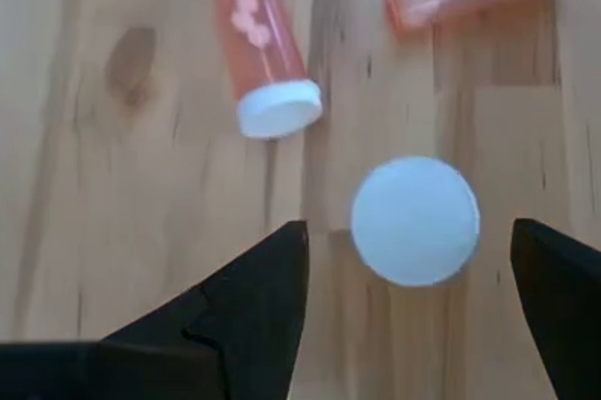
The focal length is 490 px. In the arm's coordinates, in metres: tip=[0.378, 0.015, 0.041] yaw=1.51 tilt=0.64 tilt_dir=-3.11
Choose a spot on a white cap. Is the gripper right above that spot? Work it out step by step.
White cap: at (414, 206)
Spot straight below the gripper: (419, 237)
Gap right in the picture: about -0.001 m
Gap up in the picture: about 0.006 m
Picture right, in the arm's axes = (cos(yaw), sin(yaw)) = (cos(1.51), sin(1.51)) = (0.061, 0.998)
Picture up, in the arm's axes = (-sin(yaw), cos(yaw)) = (-0.998, 0.061)
Move = gap right * picture right + gap up * picture up = -0.001 * (0.061, 0.998) + 0.006 * (-0.998, 0.061) = (-0.006, -0.001) m
Target = tip + move = (0.378, 0.015) + (-0.006, -0.001) = (0.372, 0.014) m
Length of the move = sqrt((-0.006)^2 + (-0.001)^2) = 0.006 m
Lined up (within 0.02 m)? 0.006 < 0.02, so yes
